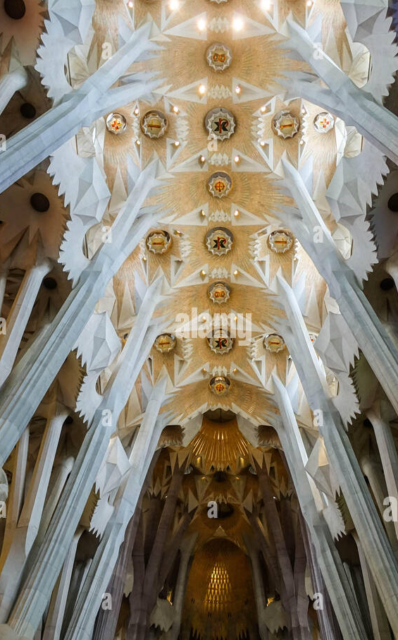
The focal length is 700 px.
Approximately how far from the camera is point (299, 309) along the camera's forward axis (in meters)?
18.9

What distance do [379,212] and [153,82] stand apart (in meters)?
7.26

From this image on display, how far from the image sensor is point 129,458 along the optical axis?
61.7 feet

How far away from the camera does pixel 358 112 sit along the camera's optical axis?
1220cm

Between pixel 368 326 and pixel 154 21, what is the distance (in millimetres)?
9560

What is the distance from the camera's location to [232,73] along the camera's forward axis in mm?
18268

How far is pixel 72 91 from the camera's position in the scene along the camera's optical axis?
12709mm

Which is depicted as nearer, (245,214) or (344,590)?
(344,590)

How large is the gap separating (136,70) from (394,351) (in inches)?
371

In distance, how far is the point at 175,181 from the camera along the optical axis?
19106 mm

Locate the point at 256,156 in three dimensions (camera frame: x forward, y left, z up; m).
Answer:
(18.86, -1.55, 4.35)

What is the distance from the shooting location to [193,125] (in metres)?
18.8

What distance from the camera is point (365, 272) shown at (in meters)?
13.4

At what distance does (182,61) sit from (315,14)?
347 centimetres

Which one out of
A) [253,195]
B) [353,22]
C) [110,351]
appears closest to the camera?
[353,22]

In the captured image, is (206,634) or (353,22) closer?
(353,22)

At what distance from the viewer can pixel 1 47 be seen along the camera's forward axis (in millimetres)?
11589

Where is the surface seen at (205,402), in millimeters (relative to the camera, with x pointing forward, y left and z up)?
(22929, -212, -2730)

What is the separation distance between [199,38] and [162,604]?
17870 mm

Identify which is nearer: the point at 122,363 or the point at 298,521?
the point at 122,363

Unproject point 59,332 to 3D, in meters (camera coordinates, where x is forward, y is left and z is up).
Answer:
(12.40, 2.47, -0.23)

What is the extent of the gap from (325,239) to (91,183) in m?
5.15

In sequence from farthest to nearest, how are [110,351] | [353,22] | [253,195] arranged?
1. [253,195]
2. [110,351]
3. [353,22]
